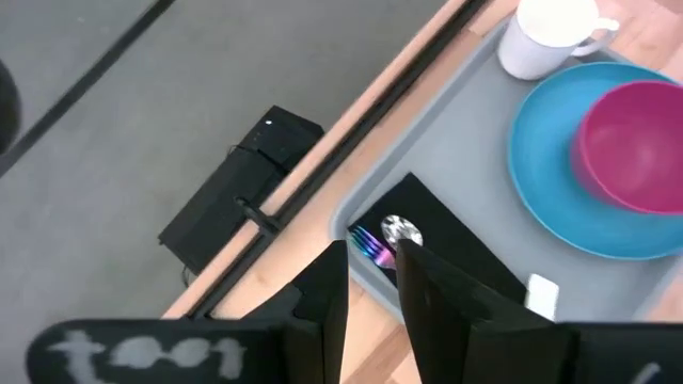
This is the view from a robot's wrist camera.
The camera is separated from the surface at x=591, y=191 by 389 millimetres.
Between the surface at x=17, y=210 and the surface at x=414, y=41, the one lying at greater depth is the surface at x=17, y=210.
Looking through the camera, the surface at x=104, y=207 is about 1365 millimetres away.
